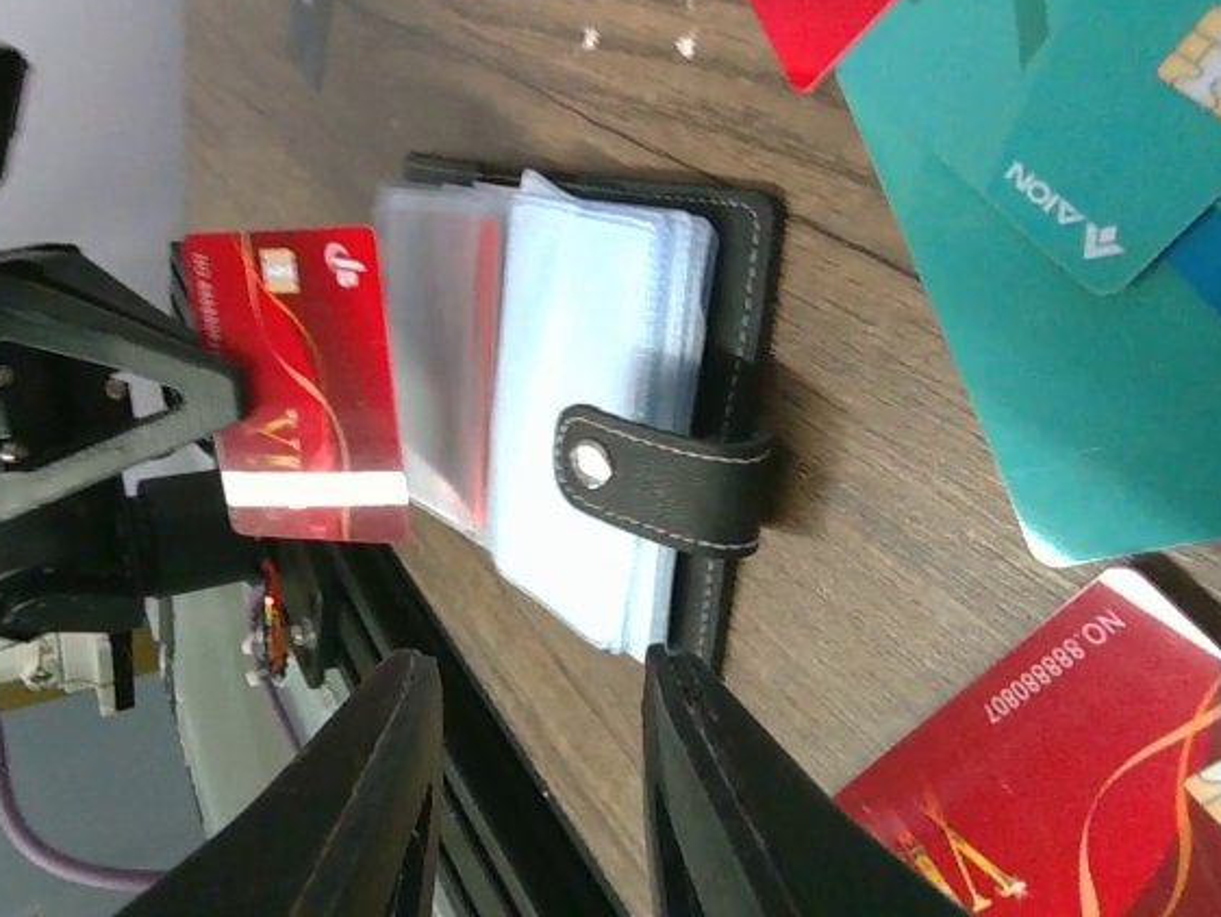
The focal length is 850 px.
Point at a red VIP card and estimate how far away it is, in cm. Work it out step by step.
Pixel: (287, 303)
Opposite edges: (278, 233), (316, 537)
Span in pixels = sqrt((316 - 278)^2 + (537 - 233)^2) = 306 px
Physical span ≈ 8.4 cm
Distance = focal length * physical span / span in pixels = 850 * 8.4 / 306 = 23.3 cm
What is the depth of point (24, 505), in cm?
22.7
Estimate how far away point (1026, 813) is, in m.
0.122
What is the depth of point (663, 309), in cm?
16.5
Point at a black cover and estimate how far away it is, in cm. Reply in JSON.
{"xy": [746, 216], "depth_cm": 15.5}
